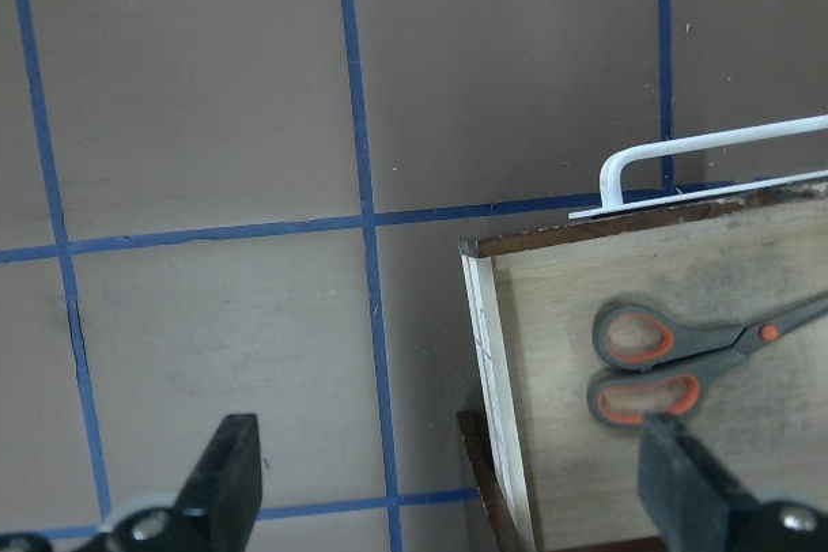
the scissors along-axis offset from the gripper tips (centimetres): 22.7
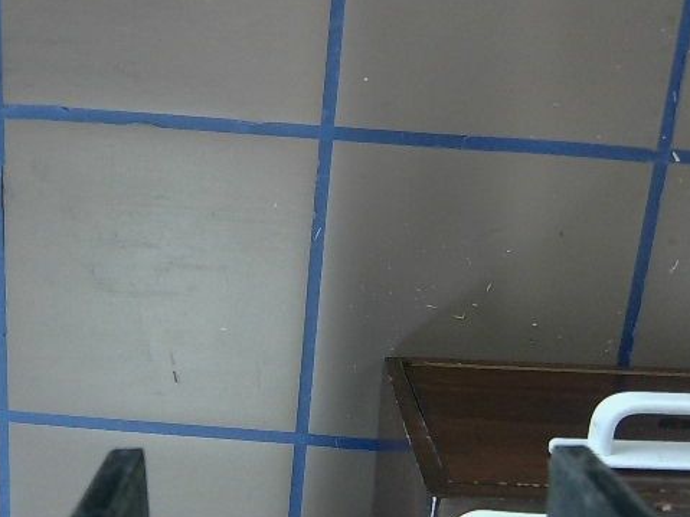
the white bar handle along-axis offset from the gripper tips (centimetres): 18.1
